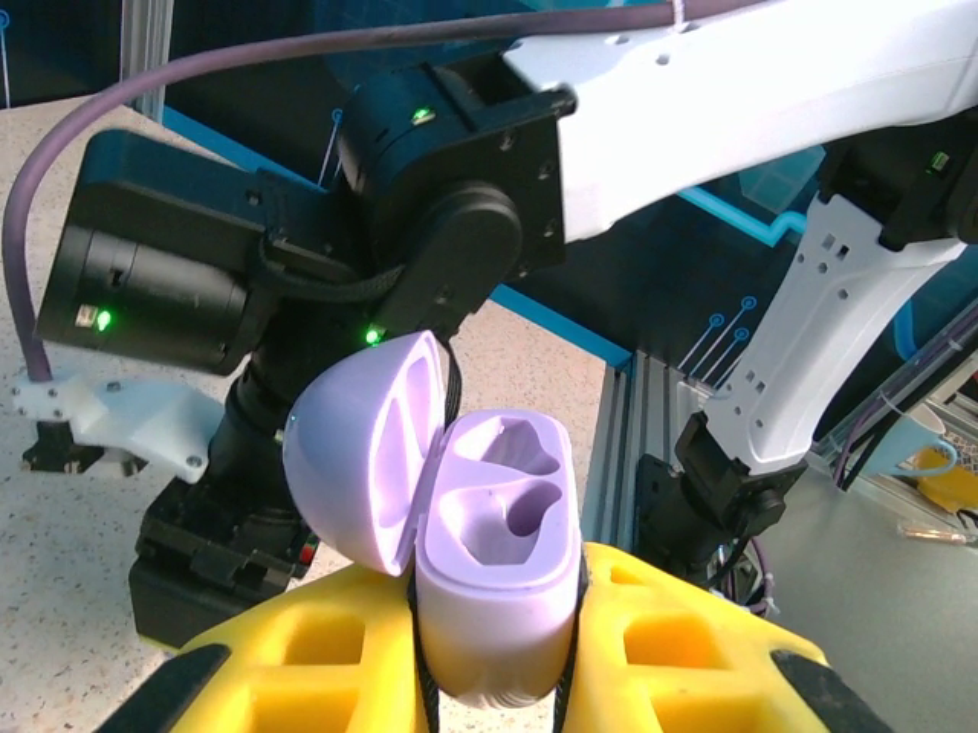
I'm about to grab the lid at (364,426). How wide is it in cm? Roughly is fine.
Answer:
roughly 2 cm
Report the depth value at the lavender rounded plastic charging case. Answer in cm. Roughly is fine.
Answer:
roughly 8 cm
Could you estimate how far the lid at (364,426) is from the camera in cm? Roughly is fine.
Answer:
roughly 7 cm
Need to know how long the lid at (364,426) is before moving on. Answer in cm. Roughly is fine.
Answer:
roughly 3 cm
